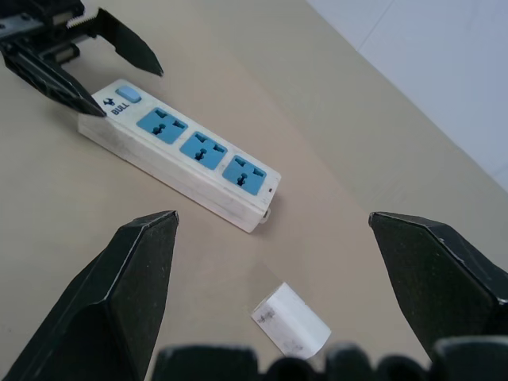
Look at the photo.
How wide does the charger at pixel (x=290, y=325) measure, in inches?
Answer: Close to 1.8in.
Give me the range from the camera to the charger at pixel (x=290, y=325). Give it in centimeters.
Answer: It's about 20.6cm away.
